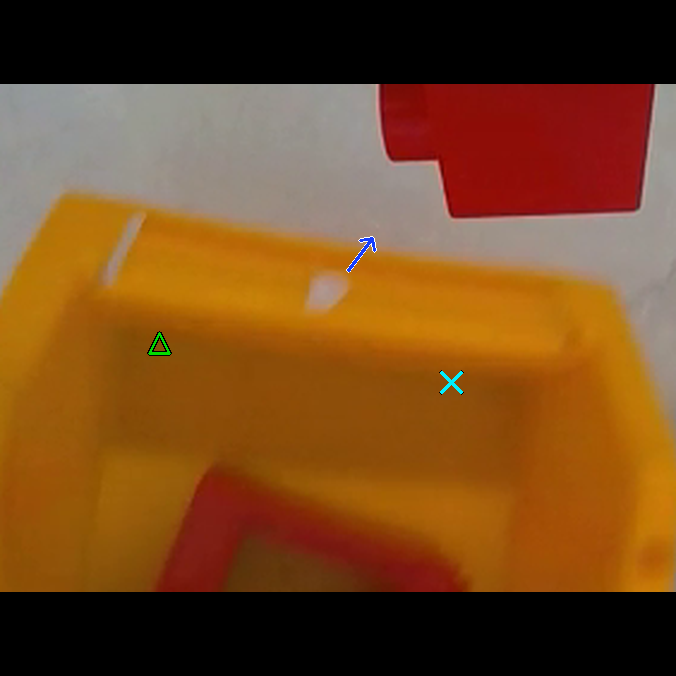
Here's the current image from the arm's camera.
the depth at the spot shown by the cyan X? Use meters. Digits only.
0.232
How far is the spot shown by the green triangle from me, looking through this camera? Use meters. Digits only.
0.230
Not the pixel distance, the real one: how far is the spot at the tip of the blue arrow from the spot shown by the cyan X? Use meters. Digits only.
0.040
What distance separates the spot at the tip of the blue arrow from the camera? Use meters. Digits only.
0.236
